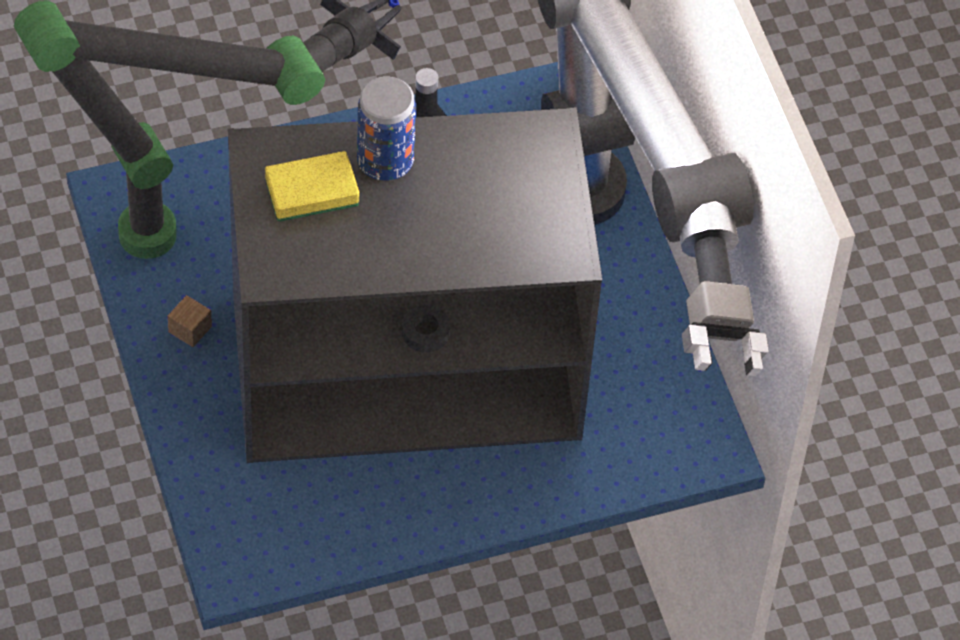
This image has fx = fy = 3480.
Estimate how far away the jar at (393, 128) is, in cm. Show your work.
True span ≈ 7.1 cm
Edges: (357, 127), (414, 130)
Span in pixels = √((414 − 357)² + (130 − 127)²) = 57 px
Depth = focal length × true span ÷ span in pixels = 3480 × 7.1 ÷ 57 = 433.5 cm
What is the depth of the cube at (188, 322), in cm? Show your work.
True span ≈ 5.5 cm
Edges: (179, 338), (200, 304)
Span in pixels = √((200 − 179)² + (338 − 304)²) = 40 px
Depth = focal length × true span ÷ span in pixels = 3480 × 5.5 ÷ 40 = 478.5 cm
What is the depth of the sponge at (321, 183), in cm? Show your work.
True span ≈ 10.6 cm
Edges: (270, 194), (353, 178)
Span in pixels = √((353 − 270)² + (194 − 178)²) = 85 px
Depth = focal length × true span ÷ span in pixels = 3480 × 10.6 ÷ 85 = 434.0 cm
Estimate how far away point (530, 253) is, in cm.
437.6
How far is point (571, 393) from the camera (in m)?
4.695
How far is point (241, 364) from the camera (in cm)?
455.0
